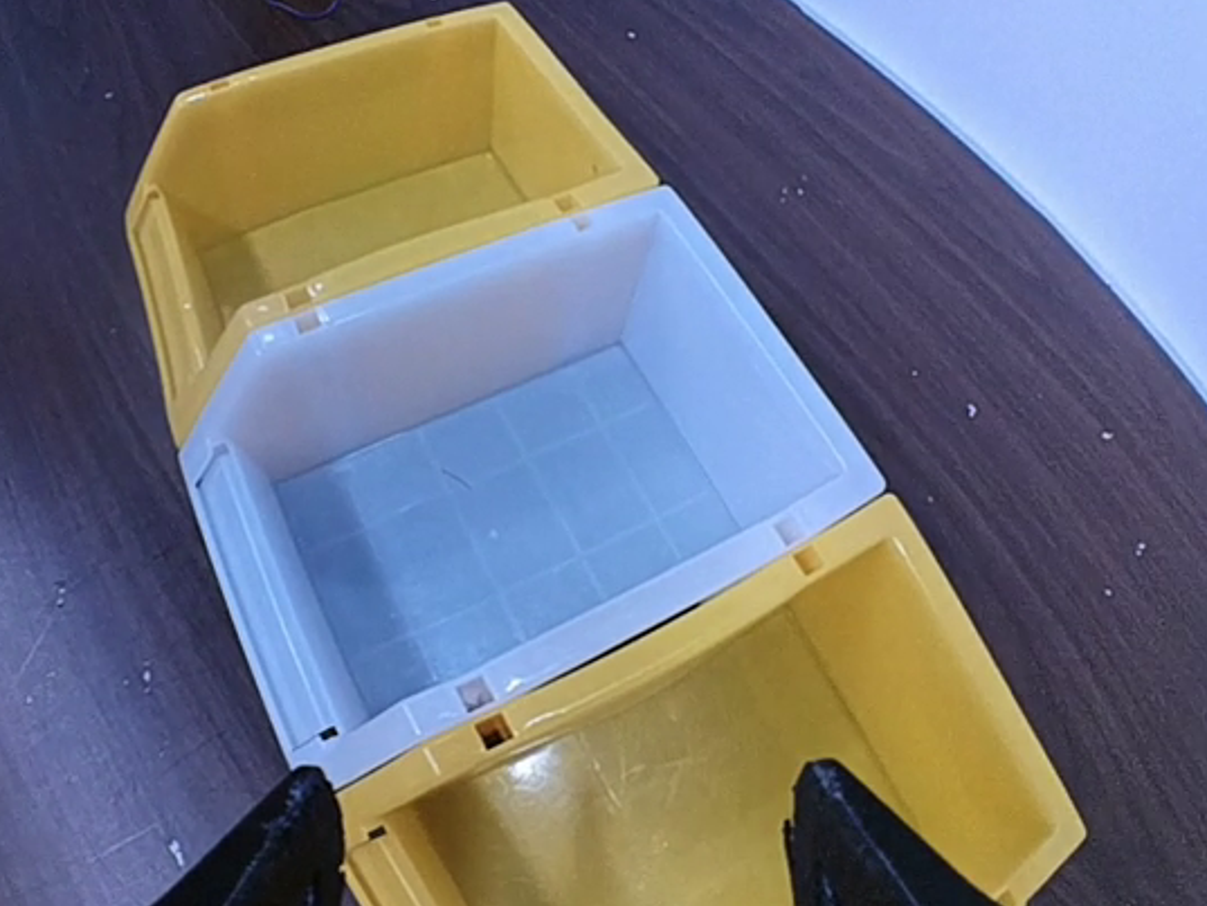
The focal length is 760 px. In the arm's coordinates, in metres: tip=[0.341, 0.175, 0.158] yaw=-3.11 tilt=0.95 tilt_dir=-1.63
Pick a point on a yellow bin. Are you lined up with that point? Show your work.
Yellow bin: at (311, 176)
Where the gripper would land if lowered straight down: (516, 811)
Offset right in the image ≈ -0.091 m
Offset up in the image ≈ 0.241 m
Image right, in the arm's axes = (cos(yaw), sin(yaw)) = (cos(-3.11), sin(-3.11)) = (-1.000, -0.032)
Image up, in the arm's axes = (-sin(yaw), cos(yaw)) = (0.032, -1.000)
Move = offset right × image right + offset up × image up = -0.091 × (-1.000, -0.032) + 0.241 × (0.032, -1.000) = (0.099, -0.238) m
New position = tip + move = (0.341, 0.175) + (0.099, -0.238) = (0.440, -0.063) m
Distance to move = √(0.099² + (-0.238)²) = 0.258 m
Lined up (within 0.02 m)? 0.258 ≥ 0.02, so no
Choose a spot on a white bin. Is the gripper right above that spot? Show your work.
White bin: at (470, 473)
Where the gripper would land if lowered straight down: (516, 811)
Offset right in the image ≈ -0.016 m
Offset up in the image ≈ 0.118 m
Image right, in the arm's axes = (cos(yaw), sin(yaw)) = (cos(-3.11), sin(-3.11)) = (-1.000, -0.032)
Image up, in the arm's axes = (-sin(yaw), cos(yaw)) = (0.032, -1.000)
Move = offset right × image right + offset up × image up = -0.016 × (-1.000, -0.032) + 0.118 × (0.032, -1.000) = (0.020, -0.117) m
New position = tip + move = (0.341, 0.175) + (0.020, -0.117) = (0.361, 0.058) m
Distance to move = √(0.020² + (-0.117)²) = 0.119 m
Lined up (within 0.02 m)? 0.119 ≥ 0.02, so no
